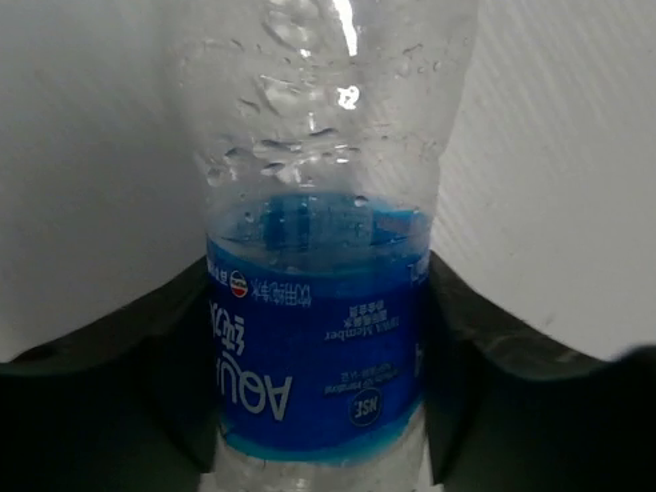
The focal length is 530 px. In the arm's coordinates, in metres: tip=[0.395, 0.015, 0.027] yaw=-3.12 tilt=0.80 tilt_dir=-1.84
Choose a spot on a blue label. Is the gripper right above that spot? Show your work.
Blue label: pixel (320, 352)
Spot straight below the gripper: (325, 259)
Gap right in the image ≈ -0.014 m
Gap up in the image ≈ -0.006 m
Image right, in the arm's axes = (cos(yaw), sin(yaw)) = (cos(-3.12), sin(-3.12)) = (-1.000, -0.022)
Image up, in the arm's axes = (-sin(yaw), cos(yaw)) = (0.022, -1.000)
Move = gap right × image right + gap up × image up = -0.014 × (-1.000, -0.022) + (-0.006) × (0.022, -1.000) = (0.014, 0.006) m
Goal = tip + move = (0.395, 0.015) + (0.014, 0.006) = (0.409, 0.021) m
Distance to move = √(0.014² + 0.006²) = 0.015 m
Lined up (within 0.02 m)? 0.015 < 0.02, so yes
